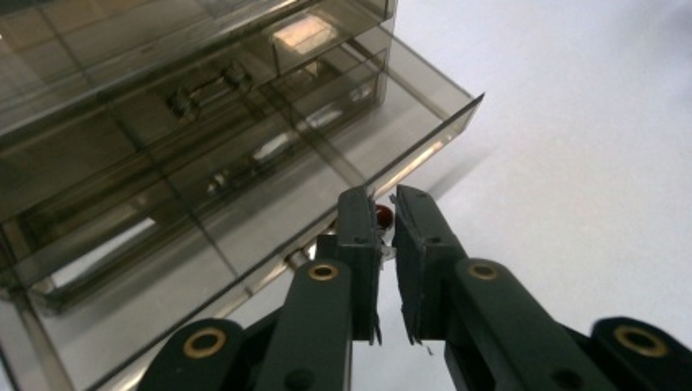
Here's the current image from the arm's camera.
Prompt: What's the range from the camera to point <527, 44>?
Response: 30.5 centimetres

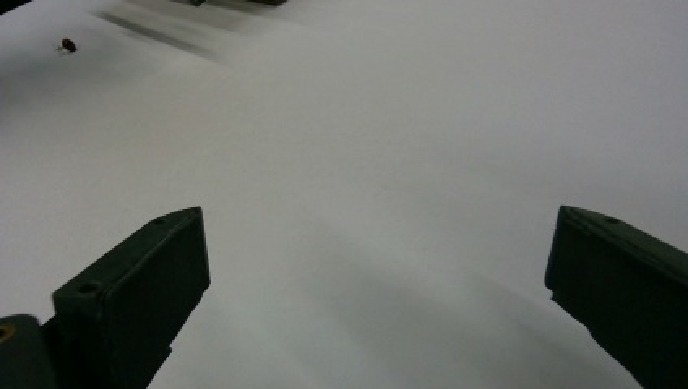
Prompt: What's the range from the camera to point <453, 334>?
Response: 11.2 centimetres

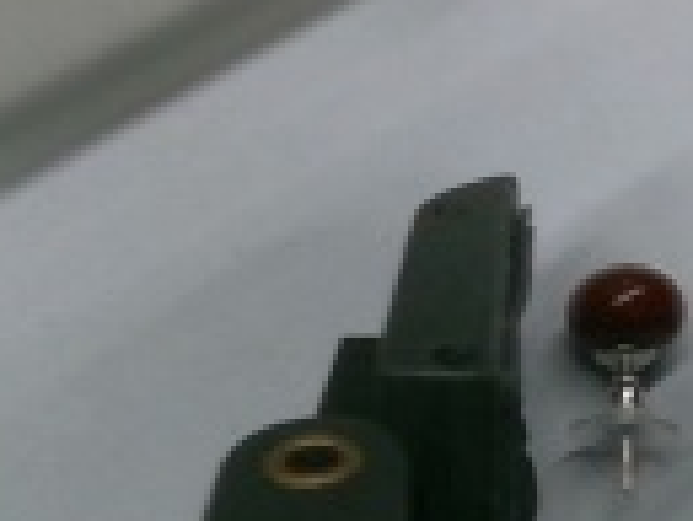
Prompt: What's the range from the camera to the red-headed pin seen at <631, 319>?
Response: 11.0 centimetres

